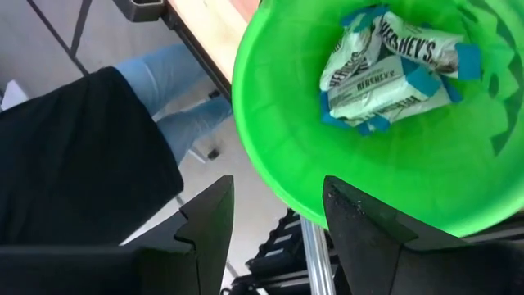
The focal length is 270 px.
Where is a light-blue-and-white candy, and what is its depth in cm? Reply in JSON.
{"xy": [393, 69], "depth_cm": 20.7}
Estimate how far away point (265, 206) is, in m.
1.61
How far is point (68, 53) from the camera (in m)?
2.14
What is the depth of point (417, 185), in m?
0.19
